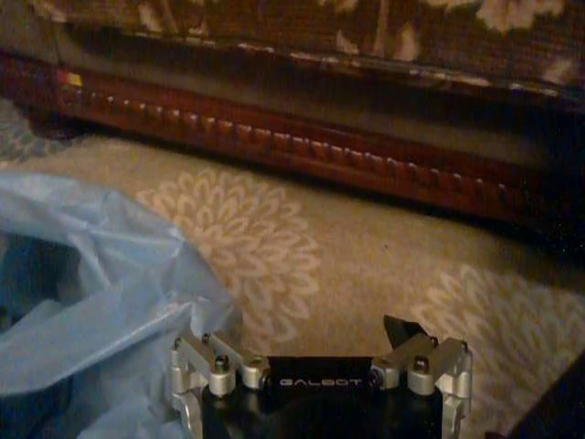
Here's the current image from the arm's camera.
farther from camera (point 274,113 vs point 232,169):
point 232,169
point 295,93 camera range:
56.3 cm
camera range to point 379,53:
40.7 cm
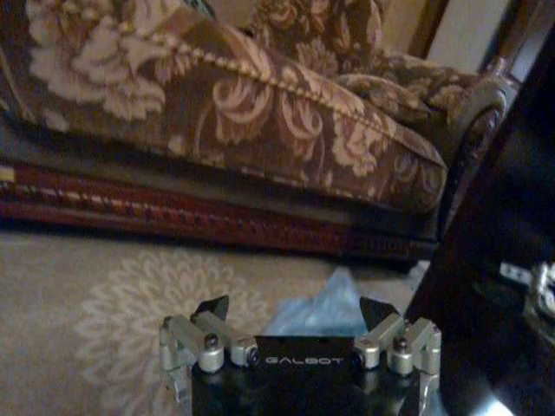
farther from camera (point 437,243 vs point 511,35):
point 511,35
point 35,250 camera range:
61.1 cm
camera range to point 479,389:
58.6 cm
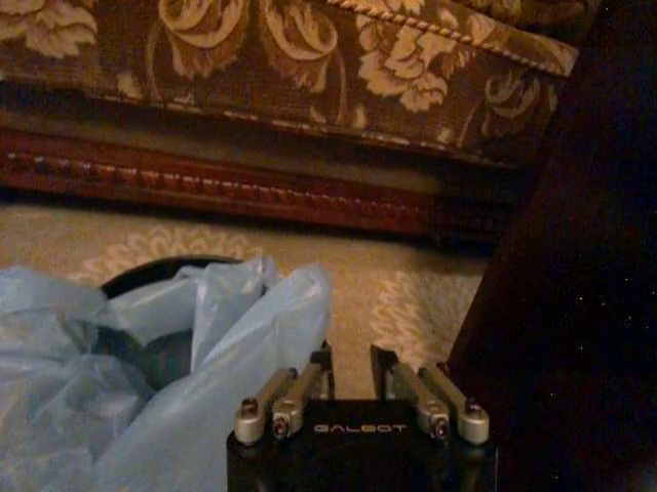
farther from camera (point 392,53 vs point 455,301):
point 455,301
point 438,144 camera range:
69.0 cm
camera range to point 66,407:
20.9 cm
